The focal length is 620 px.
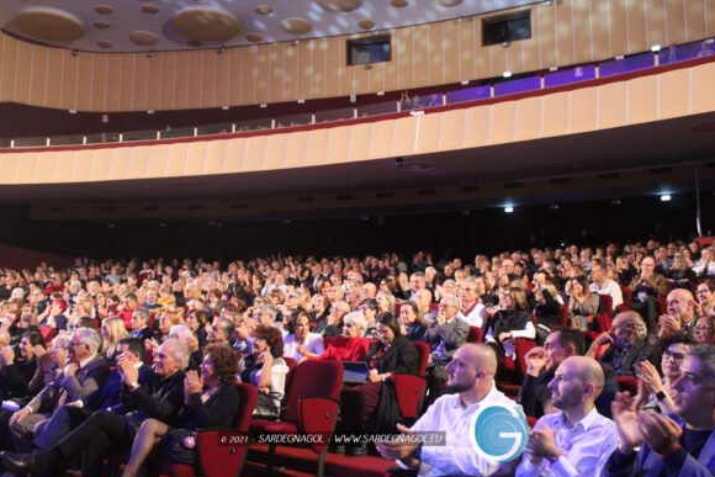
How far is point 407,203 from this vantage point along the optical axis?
10424 mm

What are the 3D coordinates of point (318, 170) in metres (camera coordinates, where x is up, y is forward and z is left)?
(0.93, 8.46, 0.53)

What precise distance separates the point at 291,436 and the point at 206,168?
6359 mm

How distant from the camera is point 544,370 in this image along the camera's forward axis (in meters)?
2.43

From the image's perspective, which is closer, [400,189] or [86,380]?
[86,380]

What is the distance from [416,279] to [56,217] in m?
9.61

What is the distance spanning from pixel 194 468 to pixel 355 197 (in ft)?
27.7

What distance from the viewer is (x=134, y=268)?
10022 millimetres

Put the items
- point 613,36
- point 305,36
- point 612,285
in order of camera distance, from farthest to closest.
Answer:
point 305,36
point 613,36
point 612,285

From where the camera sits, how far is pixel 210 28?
34.6ft

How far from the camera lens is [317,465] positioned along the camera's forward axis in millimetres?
2914

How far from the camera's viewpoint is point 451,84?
1047 cm

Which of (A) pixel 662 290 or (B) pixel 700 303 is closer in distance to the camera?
(B) pixel 700 303

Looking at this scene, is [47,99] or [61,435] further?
[47,99]

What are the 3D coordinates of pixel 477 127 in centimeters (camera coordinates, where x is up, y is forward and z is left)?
(126, 699, -136)

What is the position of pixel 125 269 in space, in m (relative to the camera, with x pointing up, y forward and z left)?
(-0.50, 9.98, 3.75)

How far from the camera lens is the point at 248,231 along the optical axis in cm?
1199

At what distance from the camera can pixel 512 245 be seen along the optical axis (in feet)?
33.0

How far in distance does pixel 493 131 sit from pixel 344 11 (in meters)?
4.38

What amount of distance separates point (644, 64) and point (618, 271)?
231cm

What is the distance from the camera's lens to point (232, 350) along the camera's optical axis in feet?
9.24

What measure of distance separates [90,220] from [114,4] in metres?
4.46

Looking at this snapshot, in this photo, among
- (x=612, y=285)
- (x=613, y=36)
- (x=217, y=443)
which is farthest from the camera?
(x=613, y=36)
